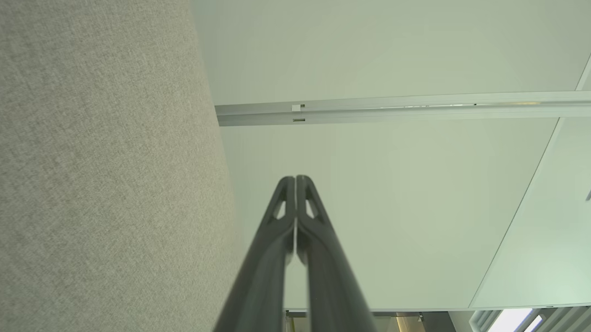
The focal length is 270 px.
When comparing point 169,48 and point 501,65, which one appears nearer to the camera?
point 169,48

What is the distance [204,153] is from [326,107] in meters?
0.475

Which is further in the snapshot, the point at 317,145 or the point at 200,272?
the point at 317,145

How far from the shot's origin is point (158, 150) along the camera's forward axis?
0.809 ft

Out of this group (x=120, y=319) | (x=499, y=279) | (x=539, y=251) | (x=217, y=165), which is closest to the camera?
(x=120, y=319)

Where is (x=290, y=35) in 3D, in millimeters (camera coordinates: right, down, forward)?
(-11, -321, 657)

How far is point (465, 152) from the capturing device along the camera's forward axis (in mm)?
813

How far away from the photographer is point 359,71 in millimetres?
701

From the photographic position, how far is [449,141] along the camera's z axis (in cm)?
79.6

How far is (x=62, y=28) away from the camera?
15.2 centimetres

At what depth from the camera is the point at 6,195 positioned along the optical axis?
0.123 m

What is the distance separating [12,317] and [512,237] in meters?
1.298

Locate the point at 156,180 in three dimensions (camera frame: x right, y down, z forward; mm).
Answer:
(-128, 13, 242)

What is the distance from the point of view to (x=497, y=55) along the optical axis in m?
0.676

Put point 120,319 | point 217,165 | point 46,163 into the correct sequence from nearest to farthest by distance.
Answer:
point 46,163 < point 120,319 < point 217,165

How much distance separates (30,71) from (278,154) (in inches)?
28.35

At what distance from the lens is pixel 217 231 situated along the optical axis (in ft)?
1.275

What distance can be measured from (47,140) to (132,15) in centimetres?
13.3

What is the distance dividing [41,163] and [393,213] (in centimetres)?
96.3

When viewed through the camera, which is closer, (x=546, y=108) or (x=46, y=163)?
(x=46, y=163)

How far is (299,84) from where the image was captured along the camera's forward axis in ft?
2.364

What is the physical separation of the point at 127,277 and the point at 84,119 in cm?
12.3

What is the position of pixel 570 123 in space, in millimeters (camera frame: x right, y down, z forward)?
(797, -122, 763)
